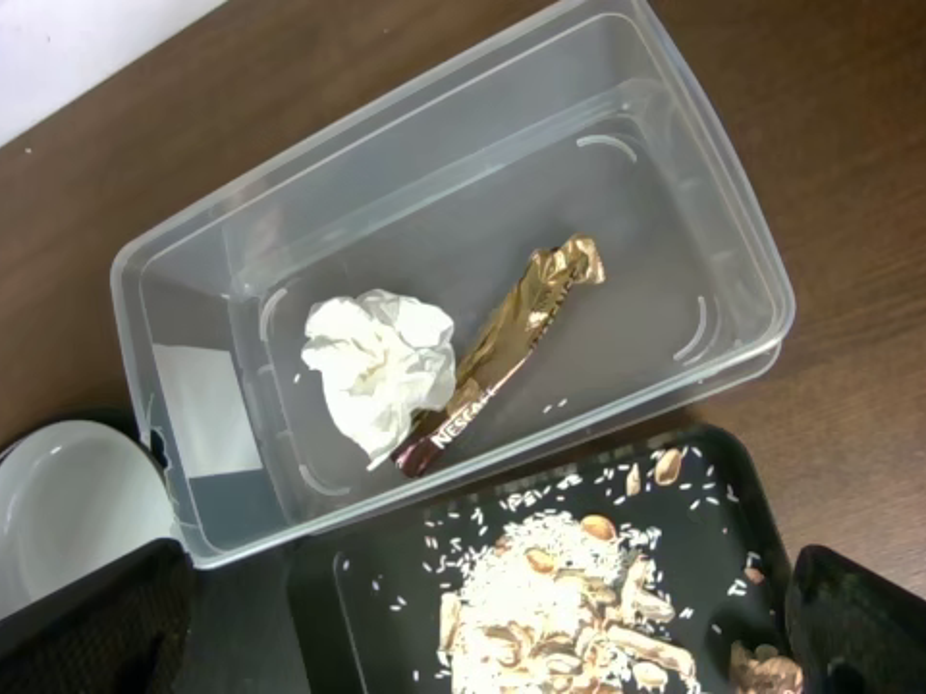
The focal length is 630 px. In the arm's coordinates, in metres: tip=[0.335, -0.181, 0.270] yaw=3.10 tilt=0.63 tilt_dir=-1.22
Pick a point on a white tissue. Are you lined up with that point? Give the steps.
White tissue: pixel (379, 349)
Where the gripper would land, going straight down: (616, 475)
Offset right in the image ~ -0.127 m
Offset up in the image ~ 0.070 m
Image right, in the arm's axes = (cos(yaw), sin(yaw)) = (cos(3.10), sin(3.10)) = (-0.999, 0.042)
Image up, in the arm's axes = (-sin(yaw), cos(yaw)) = (-0.042, -0.999)
Move = offset right * image right + offset up * image up = -0.127 * (-0.999, 0.042) + 0.070 * (-0.042, -0.999) = (0.124, -0.075) m
Goal = tip + move = (0.335, -0.181) + (0.124, -0.075) = (0.459, -0.256) m
Distance to move = sqrt(0.124**2 + (-0.075)**2) = 0.145 m
Lined up (within 0.02 m)? 0.145 >= 0.02, so no
